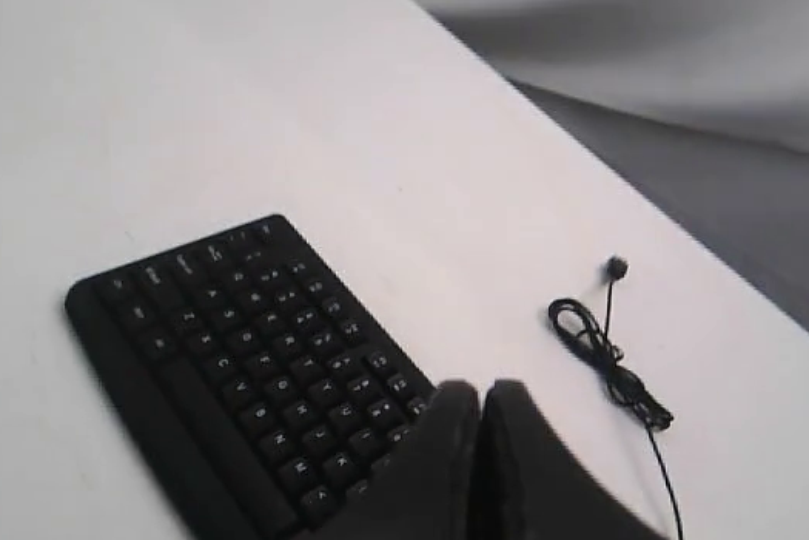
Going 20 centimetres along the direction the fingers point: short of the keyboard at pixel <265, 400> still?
Yep
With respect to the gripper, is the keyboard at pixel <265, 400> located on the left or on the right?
left
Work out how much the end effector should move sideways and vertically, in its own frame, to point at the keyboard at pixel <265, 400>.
10.8 centimetres to the left; 14.0 centimetres down
